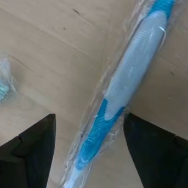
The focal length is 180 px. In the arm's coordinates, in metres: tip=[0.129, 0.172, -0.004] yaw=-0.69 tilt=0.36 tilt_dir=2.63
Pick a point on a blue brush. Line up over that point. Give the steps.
Blue brush: at (126, 94)
Where the gripper would land: (91, 116)
Error right in the picture ≈ 0.020 m
Error up in the picture ≈ 0.019 m
Picture right, in the arm's axes = (cos(yaw), sin(yaw)) = (cos(-0.69), sin(-0.69)) = (0.771, -0.637)
Picture up, in the arm's axes = (-sin(yaw), cos(yaw)) = (0.637, 0.771)
Move = error right · picture right + error up · picture up = 0.020 · (0.771, -0.637) + 0.019 · (0.637, 0.771) = (0.028, 0.002) m
Target = tip + move = (0.129, 0.172) + (0.028, 0.002) = (0.157, 0.174) m
Distance to move = √(0.028² + 0.002²) = 0.028 m
Already lined up (within 0.02 m)? 0.028 ≥ 0.02, so no
